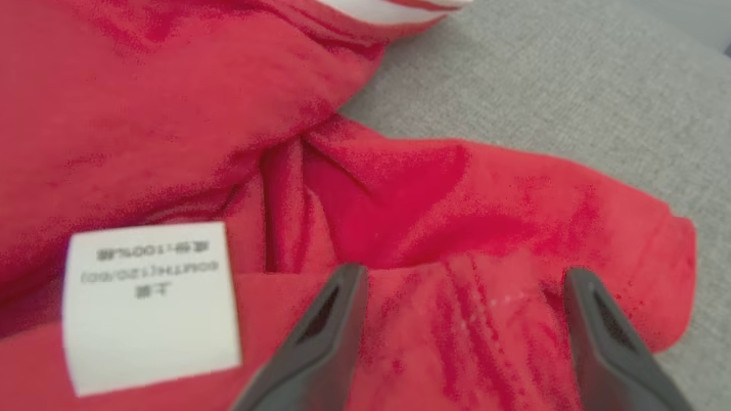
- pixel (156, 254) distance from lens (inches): 3.9
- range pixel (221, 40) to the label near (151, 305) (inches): 2.3
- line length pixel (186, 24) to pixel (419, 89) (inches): 3.2
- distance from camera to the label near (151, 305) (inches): 3.7
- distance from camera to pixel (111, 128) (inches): 4.1
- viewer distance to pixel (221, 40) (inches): 4.7
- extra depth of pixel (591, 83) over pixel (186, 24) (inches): 2.5
